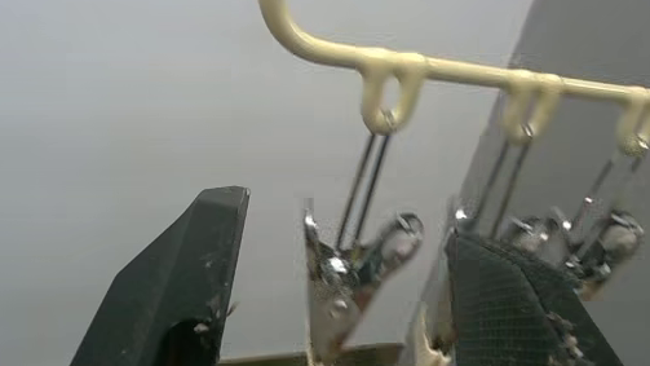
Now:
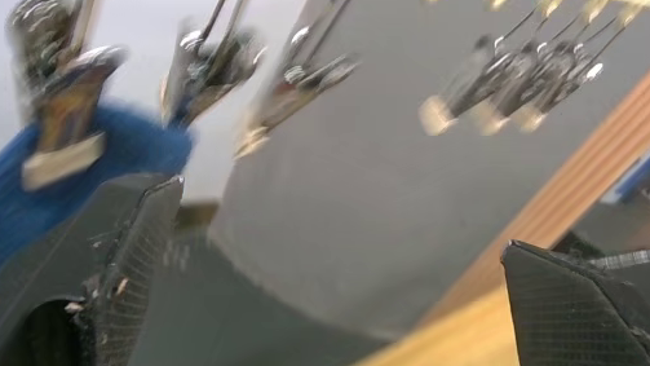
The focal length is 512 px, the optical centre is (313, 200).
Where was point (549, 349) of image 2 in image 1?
on the gripper
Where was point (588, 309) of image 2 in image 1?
on the gripper
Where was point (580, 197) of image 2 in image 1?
out of view
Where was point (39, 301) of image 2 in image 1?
on the gripper
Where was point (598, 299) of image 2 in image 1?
on the gripper
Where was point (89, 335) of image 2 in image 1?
on the gripper
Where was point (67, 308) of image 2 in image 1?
on the gripper
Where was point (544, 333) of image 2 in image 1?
on the gripper
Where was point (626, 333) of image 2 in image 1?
on the gripper
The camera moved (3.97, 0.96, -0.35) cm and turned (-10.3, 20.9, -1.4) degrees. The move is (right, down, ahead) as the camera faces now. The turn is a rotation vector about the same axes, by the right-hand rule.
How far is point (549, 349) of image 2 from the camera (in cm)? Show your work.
In image 1: it moves with the camera, so can't triangulate
Depth ≈ 8.6 cm
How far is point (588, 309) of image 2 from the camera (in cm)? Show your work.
In image 1: it moves with the camera, so can't triangulate
Depth ≈ 7.8 cm
